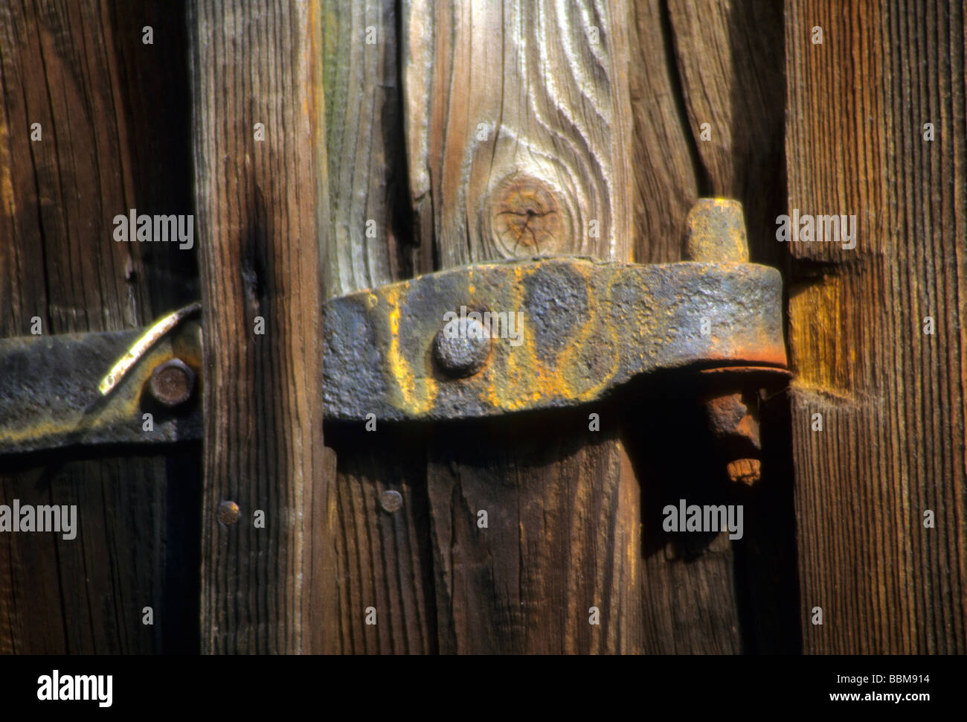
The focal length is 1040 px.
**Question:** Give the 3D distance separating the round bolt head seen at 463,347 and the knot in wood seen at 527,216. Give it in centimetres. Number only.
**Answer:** 5.7

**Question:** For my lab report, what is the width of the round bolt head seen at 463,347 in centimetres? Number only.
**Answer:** 2.1

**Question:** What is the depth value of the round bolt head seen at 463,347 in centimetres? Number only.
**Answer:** 36.8

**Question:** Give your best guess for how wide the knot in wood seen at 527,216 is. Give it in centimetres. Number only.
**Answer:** 2.8

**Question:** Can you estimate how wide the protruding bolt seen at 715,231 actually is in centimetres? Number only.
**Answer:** 2.3

